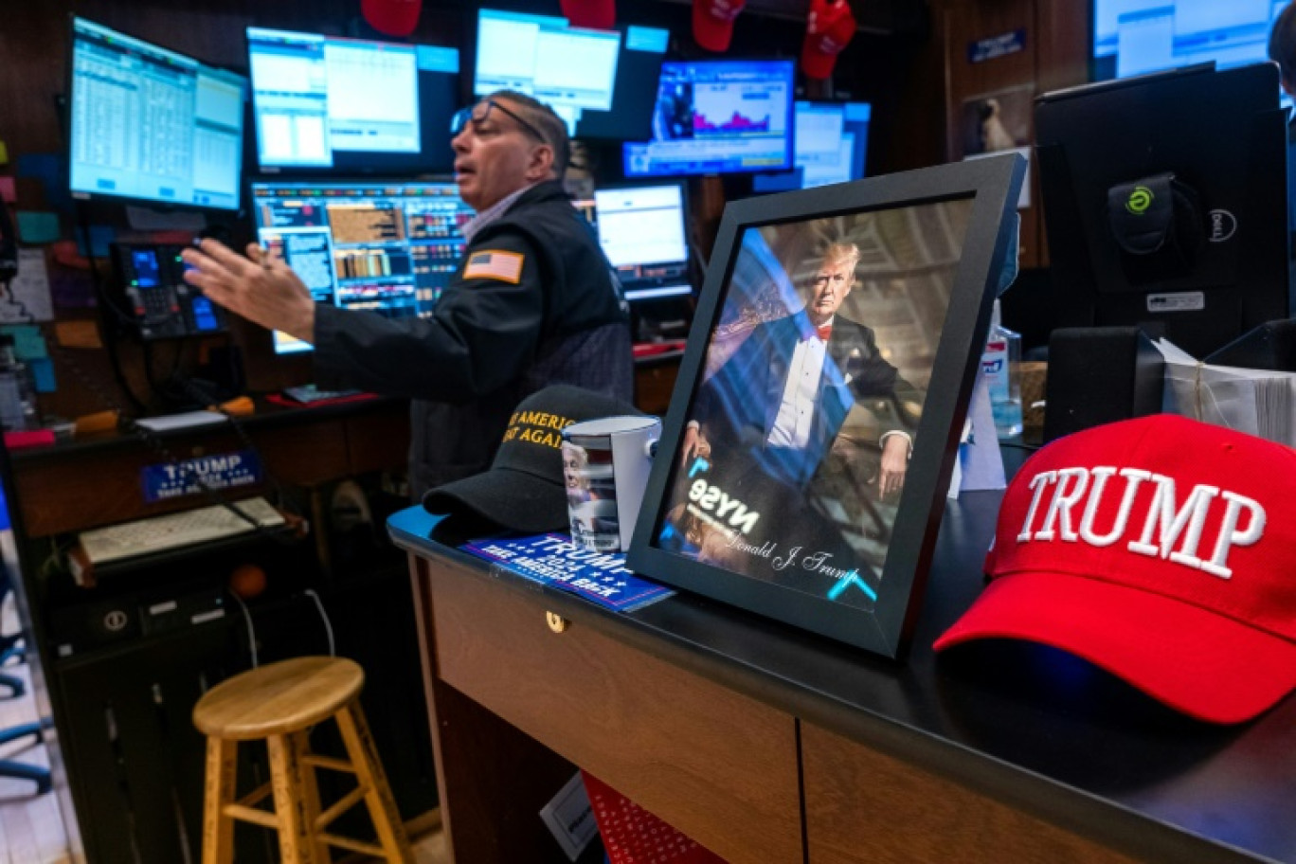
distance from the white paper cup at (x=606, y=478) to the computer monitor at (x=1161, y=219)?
approx 0.64 m

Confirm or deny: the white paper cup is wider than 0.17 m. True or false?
false

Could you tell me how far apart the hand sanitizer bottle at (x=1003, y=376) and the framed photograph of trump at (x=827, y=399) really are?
My estimate is 0.57 m.

